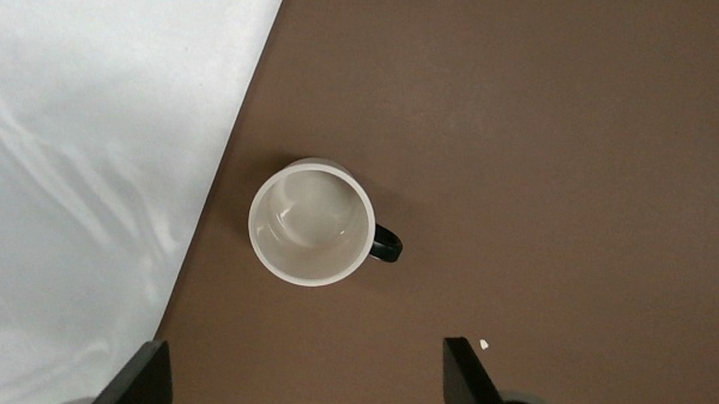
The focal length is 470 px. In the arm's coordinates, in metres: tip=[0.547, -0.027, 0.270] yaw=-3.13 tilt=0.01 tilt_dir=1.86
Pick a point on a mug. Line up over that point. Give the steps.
Mug: at (313, 228)
Going straight down, the gripper lands at: (322, 203)
Gap right in the image ~ -0.009 m
Gap up in the image ~ -0.024 m
Image right, in the arm's axes = (cos(yaw), sin(yaw)) = (cos(-3.13), sin(-3.13)) = (-1.000, -0.012)
Image up, in the arm's axes = (-sin(yaw), cos(yaw)) = (0.012, -1.000)
Move = gap right * image right + gap up * image up = -0.009 * (-1.000, -0.012) + (-0.024) * (0.012, -1.000) = (0.009, 0.024) m
Goal = tip + move = (0.547, -0.027) + (0.009, 0.024) = (0.556, -0.003) m
Distance to move = sqrt(0.009**2 + 0.024**2) = 0.026 m
Lined up before the move (within 0.02 m)? 0.026 >= 0.02, so no
